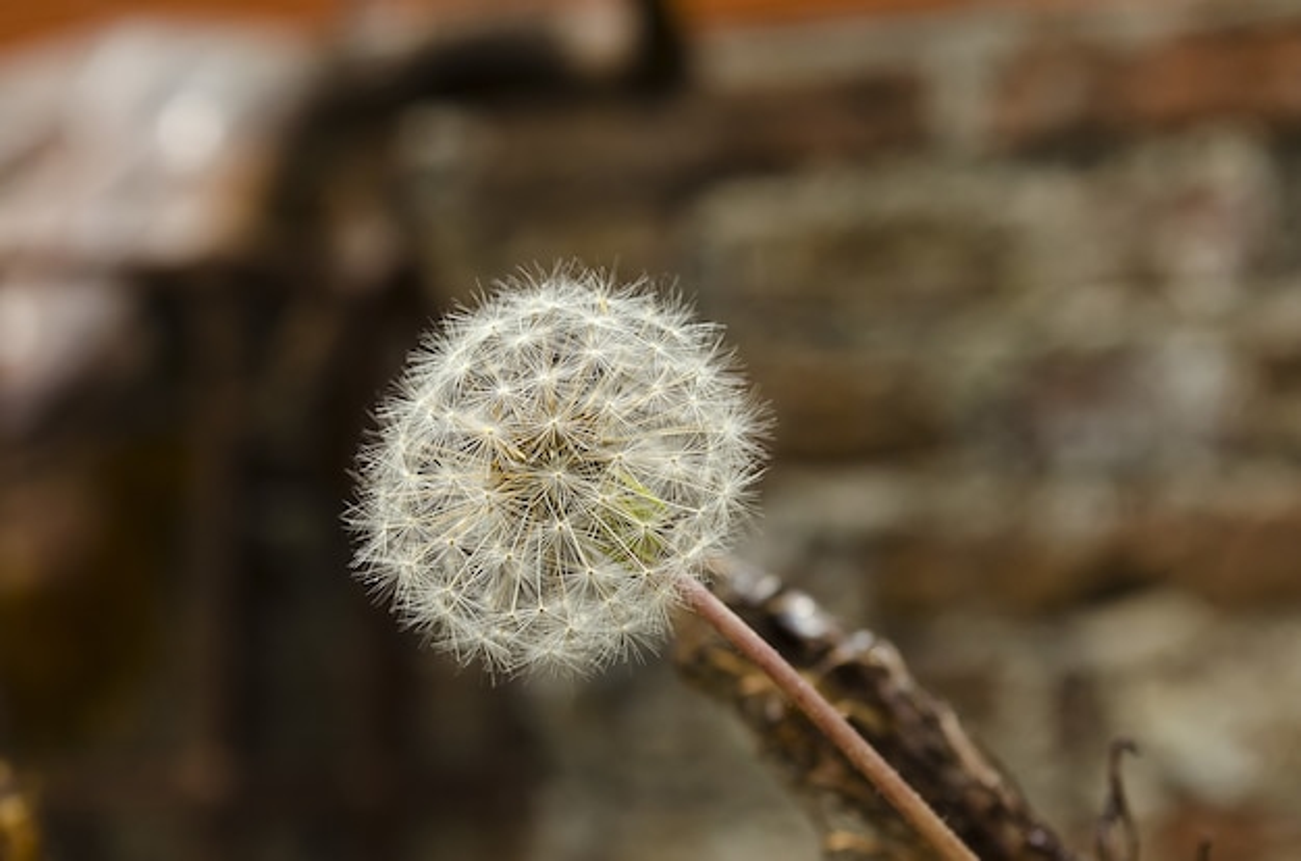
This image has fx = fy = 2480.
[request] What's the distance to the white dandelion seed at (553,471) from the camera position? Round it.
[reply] That's 24 centimetres.
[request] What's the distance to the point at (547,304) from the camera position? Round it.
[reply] That's 26 centimetres.
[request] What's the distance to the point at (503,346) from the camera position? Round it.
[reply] That's 26 centimetres.
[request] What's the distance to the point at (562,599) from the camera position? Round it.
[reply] That's 24 centimetres.
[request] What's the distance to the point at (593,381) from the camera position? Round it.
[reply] That's 25 centimetres.
